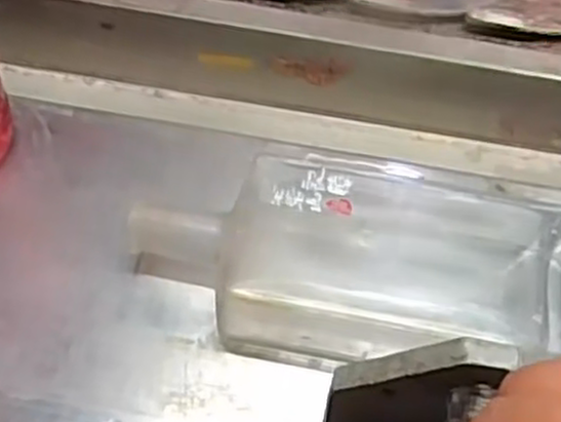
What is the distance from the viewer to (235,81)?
515 millimetres

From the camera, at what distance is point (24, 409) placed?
0.369m

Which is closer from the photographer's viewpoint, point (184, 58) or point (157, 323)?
point (157, 323)

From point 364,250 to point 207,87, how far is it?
0.199 m

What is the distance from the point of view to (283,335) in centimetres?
37.3

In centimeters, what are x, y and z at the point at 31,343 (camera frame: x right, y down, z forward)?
(-12.4, 6.6, 38.8)

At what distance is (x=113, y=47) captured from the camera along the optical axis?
0.501 metres

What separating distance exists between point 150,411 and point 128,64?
0.240 meters

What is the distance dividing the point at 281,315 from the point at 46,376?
0.119m

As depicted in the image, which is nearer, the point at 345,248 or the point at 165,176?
the point at 345,248

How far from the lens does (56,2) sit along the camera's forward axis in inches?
19.16

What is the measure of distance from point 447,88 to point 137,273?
0.218m

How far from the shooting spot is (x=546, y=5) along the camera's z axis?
50.5 centimetres

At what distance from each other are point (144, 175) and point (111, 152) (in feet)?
0.086

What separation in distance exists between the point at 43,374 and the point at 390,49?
0.268m

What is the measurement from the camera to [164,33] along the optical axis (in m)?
0.492

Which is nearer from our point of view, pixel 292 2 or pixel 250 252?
pixel 250 252

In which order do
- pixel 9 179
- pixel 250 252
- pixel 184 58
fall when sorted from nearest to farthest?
pixel 250 252, pixel 9 179, pixel 184 58

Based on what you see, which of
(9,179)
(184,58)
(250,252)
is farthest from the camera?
(184,58)

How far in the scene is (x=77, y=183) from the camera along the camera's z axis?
447 mm

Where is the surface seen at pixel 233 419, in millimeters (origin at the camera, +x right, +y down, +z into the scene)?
(-22, 99, 371)

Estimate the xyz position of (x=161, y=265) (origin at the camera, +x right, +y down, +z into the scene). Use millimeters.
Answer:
(-65, 30, 424)

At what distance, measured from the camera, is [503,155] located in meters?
0.508
